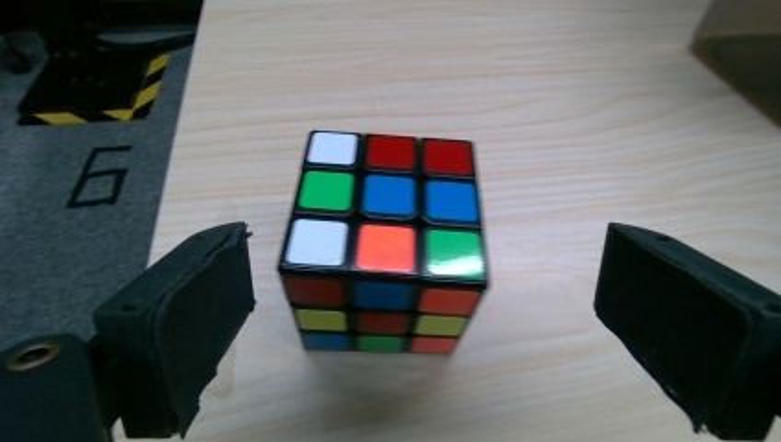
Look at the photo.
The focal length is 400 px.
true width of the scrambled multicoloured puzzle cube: 55mm
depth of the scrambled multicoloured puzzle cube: 107mm
